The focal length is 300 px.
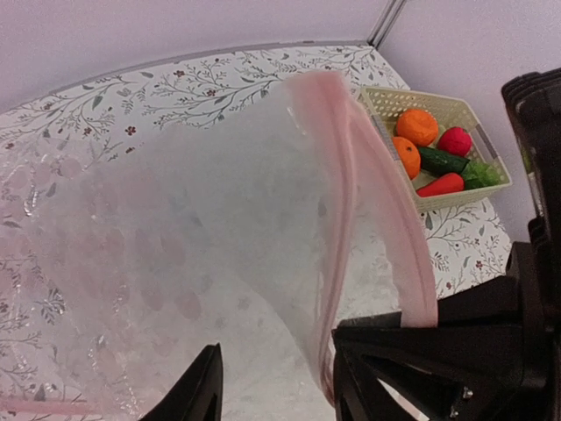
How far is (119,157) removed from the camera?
1.226 ft

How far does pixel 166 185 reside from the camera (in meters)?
0.374

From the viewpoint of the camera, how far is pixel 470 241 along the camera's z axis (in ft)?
1.518

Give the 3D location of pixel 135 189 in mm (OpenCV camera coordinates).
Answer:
(-186, -23, 361)

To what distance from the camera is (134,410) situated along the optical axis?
0.812 feet

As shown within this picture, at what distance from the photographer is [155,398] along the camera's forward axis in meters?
0.260

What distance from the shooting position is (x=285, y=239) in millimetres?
378

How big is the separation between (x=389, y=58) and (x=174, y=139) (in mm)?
626

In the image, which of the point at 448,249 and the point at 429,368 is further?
the point at 448,249

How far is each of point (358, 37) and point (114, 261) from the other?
2.456 feet

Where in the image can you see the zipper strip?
(346, 149)

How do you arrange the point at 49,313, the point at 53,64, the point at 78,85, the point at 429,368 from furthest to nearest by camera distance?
the point at 78,85 > the point at 53,64 > the point at 49,313 > the point at 429,368

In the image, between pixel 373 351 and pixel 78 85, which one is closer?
pixel 373 351

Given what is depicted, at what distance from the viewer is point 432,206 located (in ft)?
1.408

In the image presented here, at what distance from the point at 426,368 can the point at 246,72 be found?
52.6 centimetres

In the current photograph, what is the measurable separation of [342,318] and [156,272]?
23.3cm

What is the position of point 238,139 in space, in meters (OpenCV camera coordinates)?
(-0.057, -0.098, 0.430)

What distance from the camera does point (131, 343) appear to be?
0.281 meters
